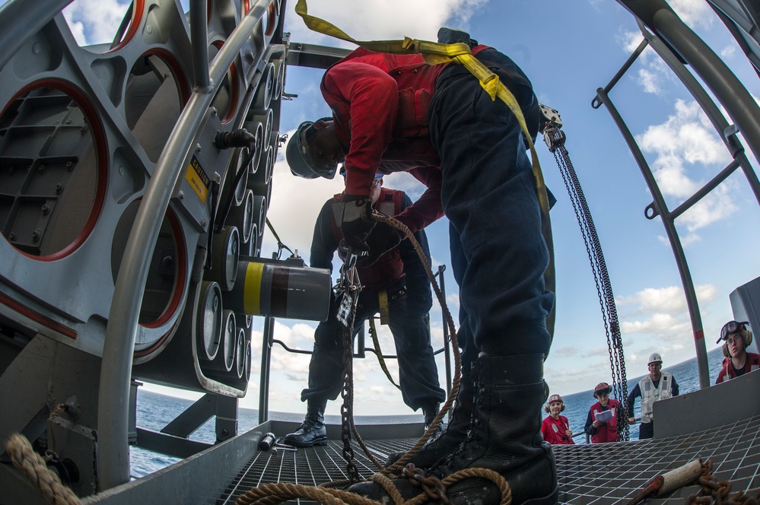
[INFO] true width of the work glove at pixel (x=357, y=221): 0.4 feet
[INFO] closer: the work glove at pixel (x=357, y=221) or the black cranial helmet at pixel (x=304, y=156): The work glove
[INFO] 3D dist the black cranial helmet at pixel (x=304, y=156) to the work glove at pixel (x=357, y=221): 2.2 feet
